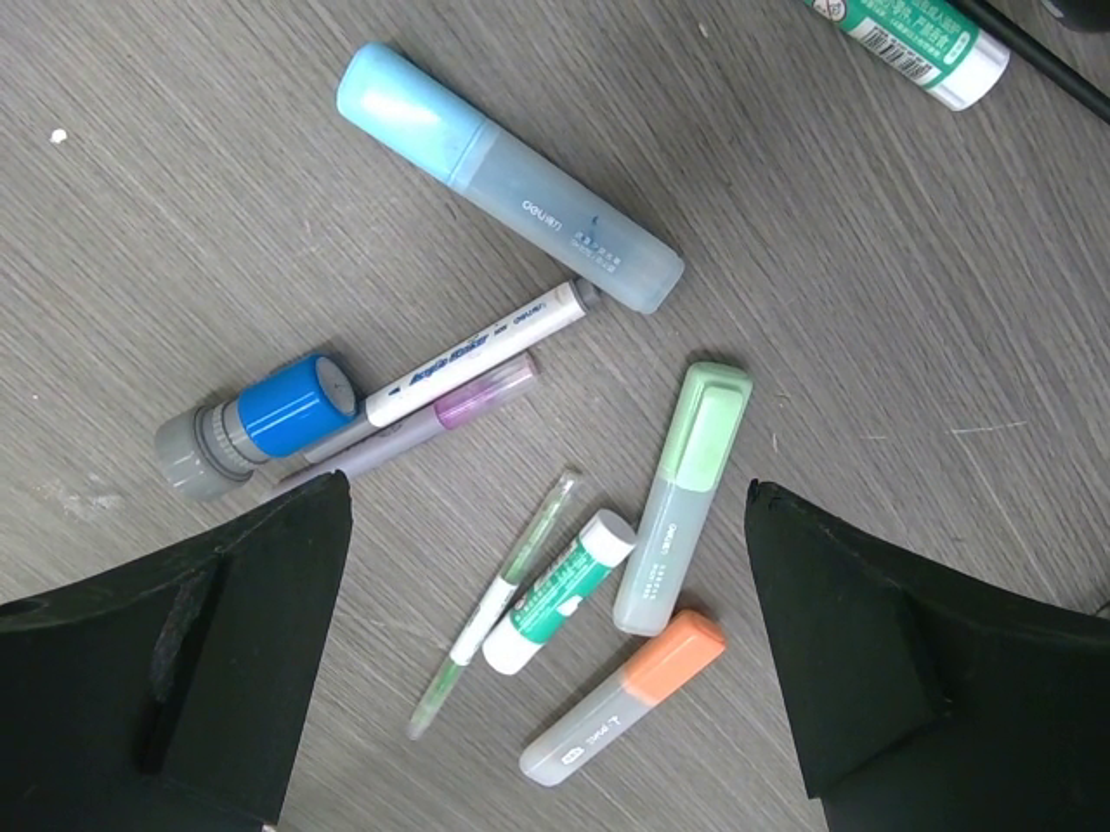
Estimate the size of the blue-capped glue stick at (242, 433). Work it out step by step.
Real size ≈ 6.8 cm
Edge pixels: (163, 473), (348, 381)
Apparent size = √((348 − 163)² + (473 − 381)²) = 207 px
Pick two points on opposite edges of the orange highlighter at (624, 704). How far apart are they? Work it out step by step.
Real size ≈ 2.2 cm
Edge pixels: (604, 681), (637, 719)
Apparent size = √((637 − 604)² + (719 − 681)²) = 50 px
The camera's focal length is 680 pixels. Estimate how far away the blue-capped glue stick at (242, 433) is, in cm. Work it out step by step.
Distance from the camera = focal length × real size / apparent size = 680 × 6.8 / 207 = 22.3 cm
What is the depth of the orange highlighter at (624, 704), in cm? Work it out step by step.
Distance from the camera = focal length × real size / apparent size = 680 × 2.2 / 50 = 29.9 cm
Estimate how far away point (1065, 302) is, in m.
0.24
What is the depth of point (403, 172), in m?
0.22
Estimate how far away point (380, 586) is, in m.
0.29
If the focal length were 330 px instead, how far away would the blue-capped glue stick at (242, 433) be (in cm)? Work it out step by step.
Distance from the camera = focal length × real size / apparent size = 330 × 6.8 / 207 = 10.8 cm
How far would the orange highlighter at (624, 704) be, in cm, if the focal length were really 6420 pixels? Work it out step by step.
Distance from the camera = focal length × real size / apparent size = 6420 × 2.2 / 50 = 282.5 cm
